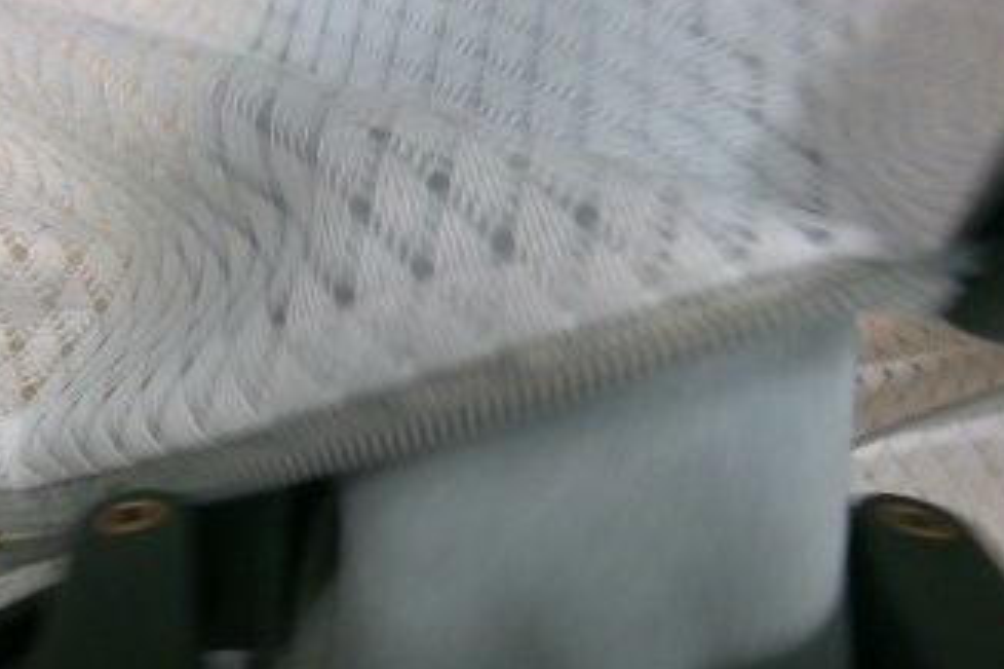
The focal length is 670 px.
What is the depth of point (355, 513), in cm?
7.2
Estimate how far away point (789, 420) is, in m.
0.06
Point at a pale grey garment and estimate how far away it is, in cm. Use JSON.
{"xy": [592, 568], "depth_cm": 6.4}
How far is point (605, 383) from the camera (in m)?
0.07
